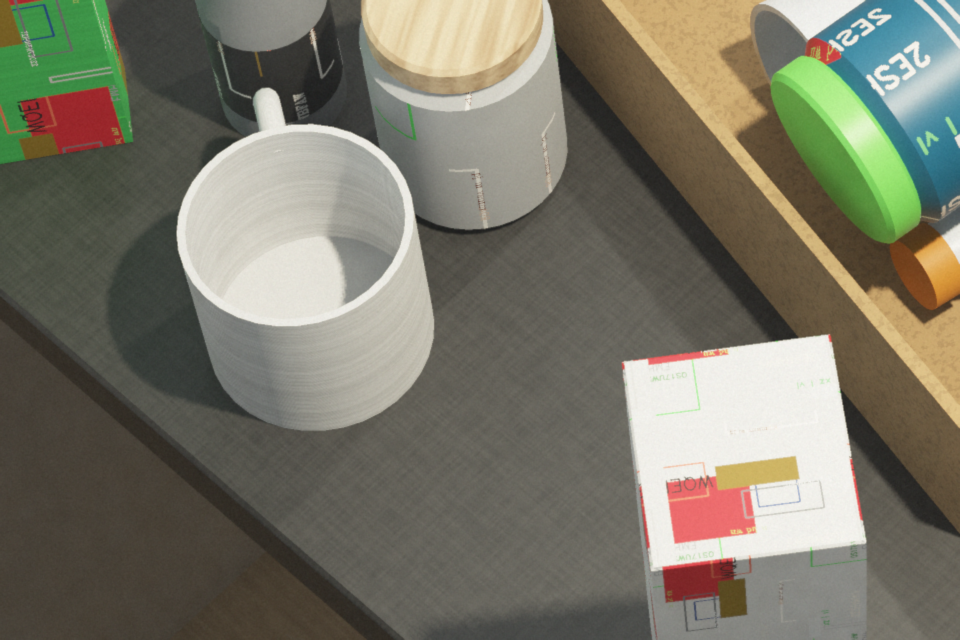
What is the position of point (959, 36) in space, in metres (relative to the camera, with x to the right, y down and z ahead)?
(0.169, -0.100, 1.354)

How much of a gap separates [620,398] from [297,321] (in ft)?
0.448

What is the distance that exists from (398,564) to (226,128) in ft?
0.687

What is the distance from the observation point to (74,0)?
1435mm

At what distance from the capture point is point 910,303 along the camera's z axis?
144.7 centimetres

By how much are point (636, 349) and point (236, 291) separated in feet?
0.513

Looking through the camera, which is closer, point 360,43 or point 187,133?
point 360,43

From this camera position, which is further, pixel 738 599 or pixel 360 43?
pixel 360 43

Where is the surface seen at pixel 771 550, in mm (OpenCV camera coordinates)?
(88, 70, 1163)

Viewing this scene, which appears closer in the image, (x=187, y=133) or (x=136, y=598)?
(x=187, y=133)

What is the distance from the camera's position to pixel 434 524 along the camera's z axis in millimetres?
1420

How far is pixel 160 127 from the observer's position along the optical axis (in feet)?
4.993

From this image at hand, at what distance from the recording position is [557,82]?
1447 mm

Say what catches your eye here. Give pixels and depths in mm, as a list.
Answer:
- mug [302, 259]: 1480 mm

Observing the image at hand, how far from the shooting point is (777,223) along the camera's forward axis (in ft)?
4.583

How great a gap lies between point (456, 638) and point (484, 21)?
226mm

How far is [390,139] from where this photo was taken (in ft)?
4.751

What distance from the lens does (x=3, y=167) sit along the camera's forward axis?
151.9cm
